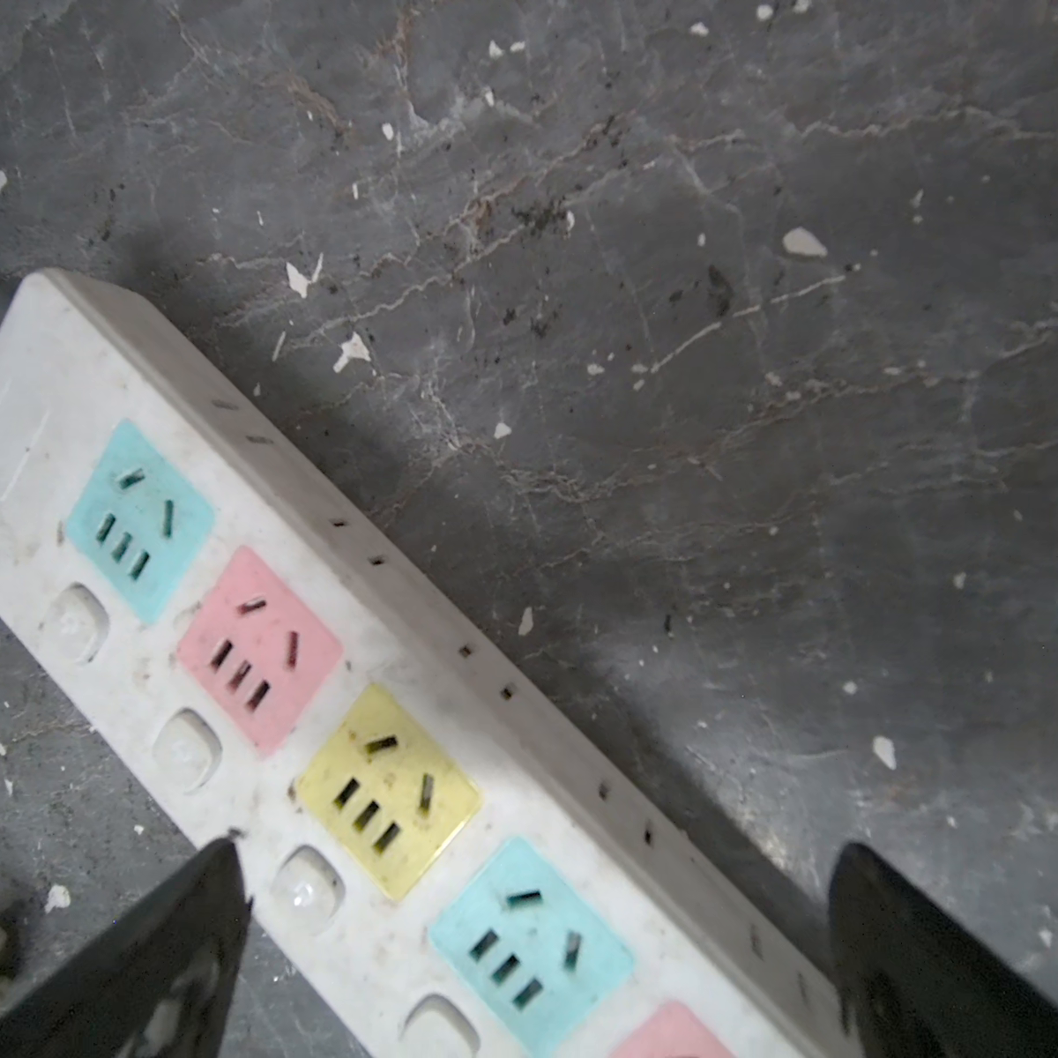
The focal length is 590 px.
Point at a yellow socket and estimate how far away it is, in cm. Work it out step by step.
Location: (384, 791)
Edges: (333, 736), (440, 851)
Size in pixels = √((440 - 333)² + (851 - 736)²) = 157 px
Real size ≈ 3.3 cm
Depth = focal length · real size / size in pixels = 590 · 3.3 / 157 = 12.4 cm
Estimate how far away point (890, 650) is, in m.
0.129
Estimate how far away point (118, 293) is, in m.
0.158
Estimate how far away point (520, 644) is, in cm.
15.0
